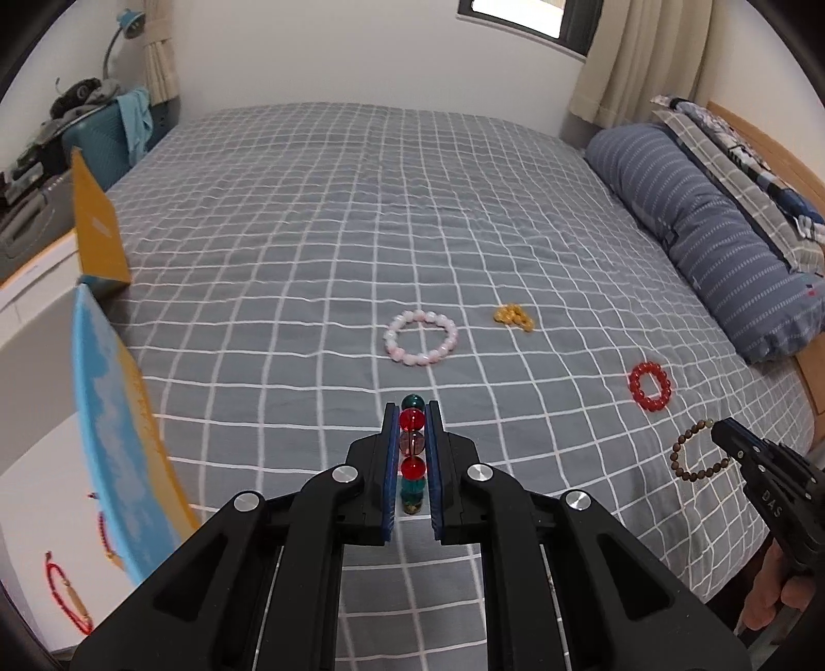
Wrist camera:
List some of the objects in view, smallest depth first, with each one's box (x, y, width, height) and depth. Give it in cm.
1. pink white bead bracelet: [384, 309, 74, 57], 29.1 cm
2. red bead bracelet: [629, 361, 43, 51], 29.4 cm

